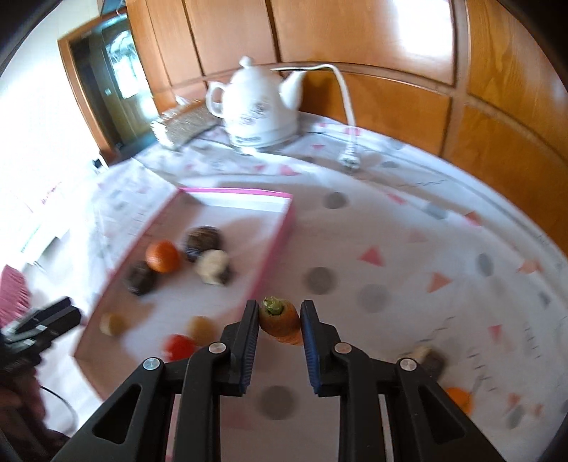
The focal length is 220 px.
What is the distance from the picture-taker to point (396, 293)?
0.187 meters

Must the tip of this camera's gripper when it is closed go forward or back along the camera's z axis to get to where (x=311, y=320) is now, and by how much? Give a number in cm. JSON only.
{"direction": "back", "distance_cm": 3.2}

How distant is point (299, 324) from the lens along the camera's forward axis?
0.377ft

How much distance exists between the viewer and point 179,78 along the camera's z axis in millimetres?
657

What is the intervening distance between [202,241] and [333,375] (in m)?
0.197

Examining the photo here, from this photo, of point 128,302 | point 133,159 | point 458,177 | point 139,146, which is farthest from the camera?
point 139,146

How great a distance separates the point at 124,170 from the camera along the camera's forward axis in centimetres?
53.6

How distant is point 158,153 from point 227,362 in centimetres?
66.7

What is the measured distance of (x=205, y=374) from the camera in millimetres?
61

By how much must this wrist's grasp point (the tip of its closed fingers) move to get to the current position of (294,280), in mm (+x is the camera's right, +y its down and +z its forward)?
(14, -5, 80)

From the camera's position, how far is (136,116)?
2.876 meters

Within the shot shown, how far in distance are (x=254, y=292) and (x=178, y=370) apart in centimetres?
12.2

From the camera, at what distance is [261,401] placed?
0.471ft

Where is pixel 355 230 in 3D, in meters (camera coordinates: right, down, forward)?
(0.087, -0.021, 0.238)

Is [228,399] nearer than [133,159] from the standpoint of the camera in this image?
Yes

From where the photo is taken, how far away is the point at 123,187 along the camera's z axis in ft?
1.488

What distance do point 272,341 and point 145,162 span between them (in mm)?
619

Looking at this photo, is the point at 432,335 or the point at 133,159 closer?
the point at 432,335

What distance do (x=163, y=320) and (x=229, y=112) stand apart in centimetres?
36.5

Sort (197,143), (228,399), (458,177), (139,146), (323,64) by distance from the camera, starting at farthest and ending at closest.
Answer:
(139,146) > (197,143) > (323,64) > (458,177) > (228,399)

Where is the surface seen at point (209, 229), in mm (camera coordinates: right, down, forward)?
(-79, -22, 240)

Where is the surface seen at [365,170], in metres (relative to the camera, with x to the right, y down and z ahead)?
(0.135, -0.122, 0.309)

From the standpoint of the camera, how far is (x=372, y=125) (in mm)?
340

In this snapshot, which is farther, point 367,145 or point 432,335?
point 367,145

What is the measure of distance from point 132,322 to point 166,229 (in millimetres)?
142

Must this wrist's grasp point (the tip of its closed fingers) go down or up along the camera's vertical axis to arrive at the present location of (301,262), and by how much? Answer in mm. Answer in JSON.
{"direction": "up", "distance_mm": 22}

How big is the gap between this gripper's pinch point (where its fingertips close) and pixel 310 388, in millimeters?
81
